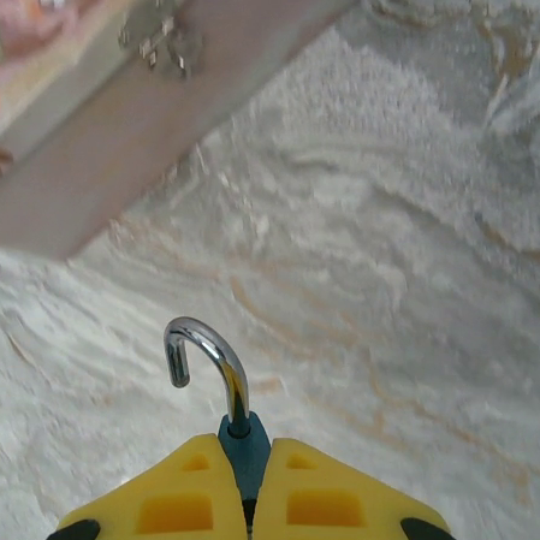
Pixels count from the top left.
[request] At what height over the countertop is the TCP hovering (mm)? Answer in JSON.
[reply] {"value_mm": 106}
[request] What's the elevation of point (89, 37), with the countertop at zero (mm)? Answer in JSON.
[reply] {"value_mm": 85}
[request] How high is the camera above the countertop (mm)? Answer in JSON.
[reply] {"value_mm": 197}
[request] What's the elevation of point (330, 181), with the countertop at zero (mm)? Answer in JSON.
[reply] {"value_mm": 0}
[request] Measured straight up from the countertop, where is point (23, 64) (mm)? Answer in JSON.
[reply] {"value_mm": 85}
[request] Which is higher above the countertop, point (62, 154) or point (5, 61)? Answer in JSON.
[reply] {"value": "point (5, 61)"}
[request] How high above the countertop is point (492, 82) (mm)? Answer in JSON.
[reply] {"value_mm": 0}
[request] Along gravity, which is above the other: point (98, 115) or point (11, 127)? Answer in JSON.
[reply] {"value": "point (11, 127)"}
